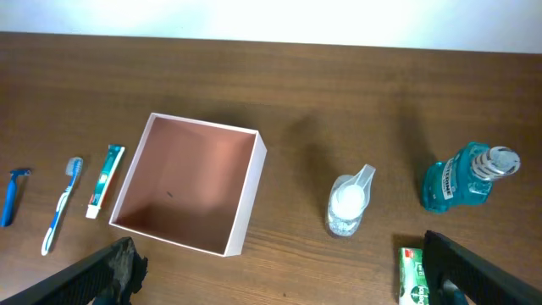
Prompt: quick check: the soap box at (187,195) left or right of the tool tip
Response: Left.

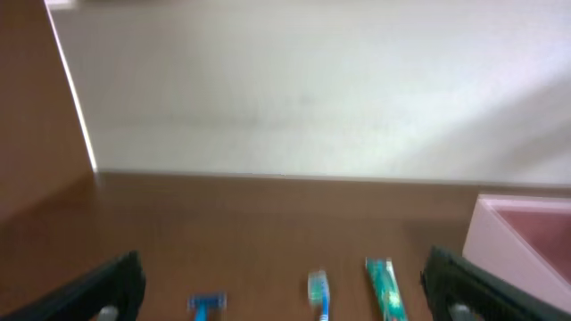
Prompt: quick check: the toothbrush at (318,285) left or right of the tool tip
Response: Right.

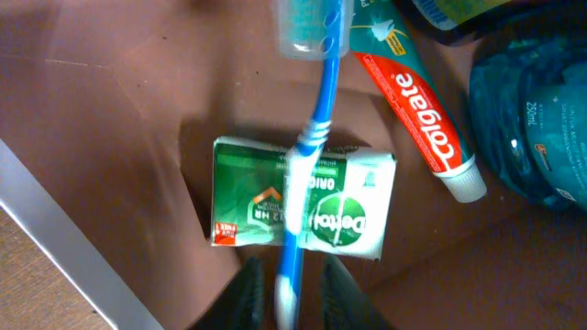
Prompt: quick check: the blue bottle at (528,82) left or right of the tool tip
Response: Right.

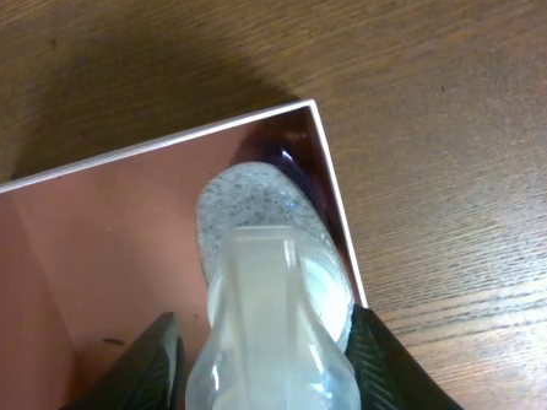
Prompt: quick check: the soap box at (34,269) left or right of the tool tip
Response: Left.

